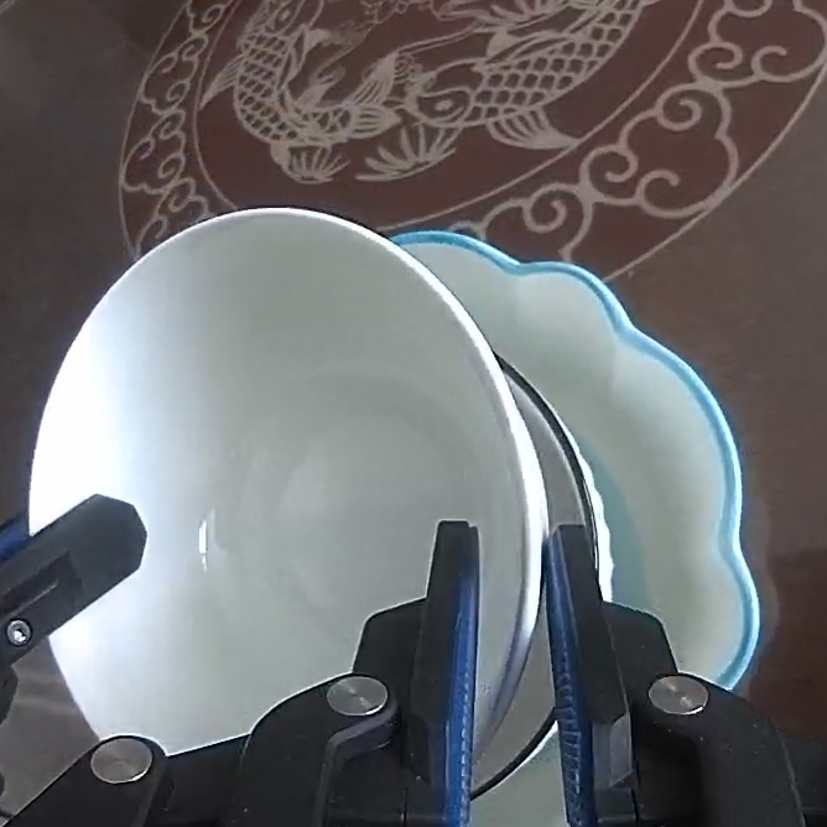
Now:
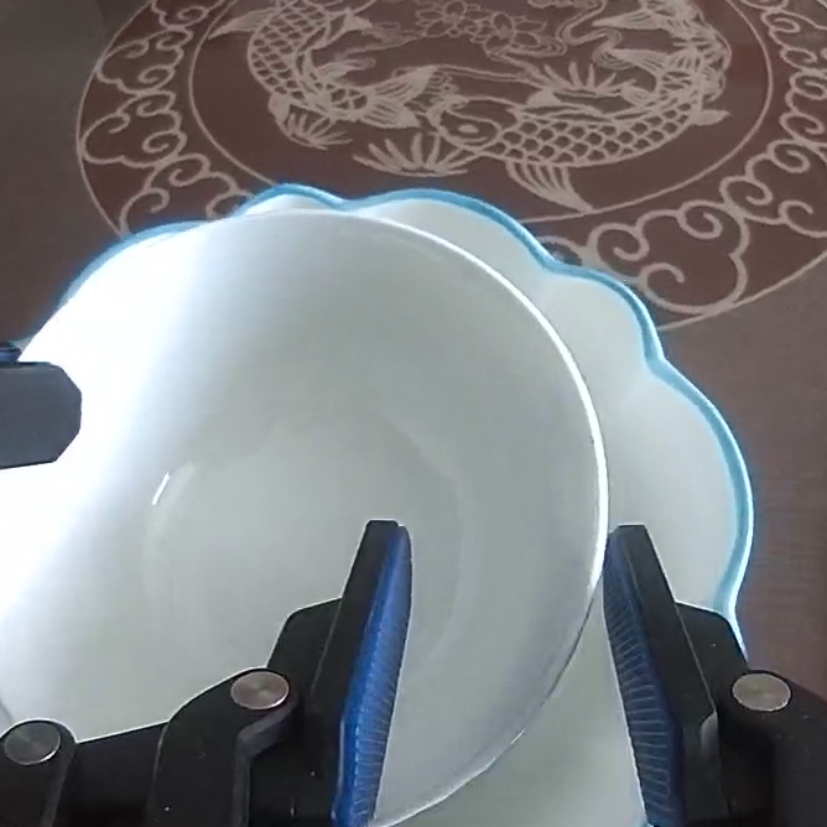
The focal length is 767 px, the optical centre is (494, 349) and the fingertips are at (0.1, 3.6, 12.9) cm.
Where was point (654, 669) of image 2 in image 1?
[573, 681]
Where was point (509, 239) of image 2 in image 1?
[466, 254]
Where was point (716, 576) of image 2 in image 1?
[715, 521]
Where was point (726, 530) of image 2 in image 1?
[715, 479]
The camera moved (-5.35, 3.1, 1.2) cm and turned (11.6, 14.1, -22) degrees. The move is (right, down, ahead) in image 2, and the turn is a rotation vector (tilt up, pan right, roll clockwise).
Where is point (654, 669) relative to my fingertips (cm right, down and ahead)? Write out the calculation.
Same point in image 1: (573, 681)
Lens distortion: significant, but it mostly cancels in the depth
With the camera's turn undone = (573, 681) rotated by (-11.6, -14.1, 22) degrees = (202, 863)
Shift in x = 202 − 654 = -452 px
Pixels from centre = 202 − 494 = -292 px
Depth = (focal length × move right − pixels from centre × move ahead) ÷ shift = (767 × (-5.35) − (-292) × 1.2) ÷ (-452) = (-4103.45 − (-350.4)) ÷ (-452) = -3753.05 ÷ (-452) = 8.3 cm
Right of the camera ≈ 1.9 cm
Down from the camera ≈ 3.8 cm
From the fingertips = (right, down, depth) − fingertips = (1.9, 3.8, 8.3) − (0.1, 3.6, 12.9) = (1.8, 0.2, -4.6) cm
Between the fingers? maybe
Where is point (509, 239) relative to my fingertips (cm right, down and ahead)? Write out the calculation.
Same point in image 1: (466, 254)
Lens distortion: small
With the camera's turn undone = (466, 254) rotated by (-11.6, -14.1, 22) degrees = (286, 366)
Shift in x = 286 − 509 = -223 px
Pixels from centre = 286 − 494 = -208 px
Depth = (focal length × move right − pixels from centre × move ahead) ÷ shift = (767 × (-5.35) − (-208) × 1.2) ÷ (-223) = (-4103.45 − (-249.6)) ÷ (-223) = -3853.85 ÷ (-223) = 17.3 cm
Right of the camera = (x − centre x) × depth ÷ focal length = (509 − 494) × 17.3 ÷ 767 = 0.3 cm
Down from the camera = (y − centre y) × depth ÷ focal length = (239 − 349) × 17.3 ÷ 767 = -2.5 cm
From the fingertips = (right, down, depth) − fingertips = (0.3, -2.5, 17.3) − (0.1, 3.6, 12.9) = (0.2, -6.1, 4.4) cm
Between the fingers? no
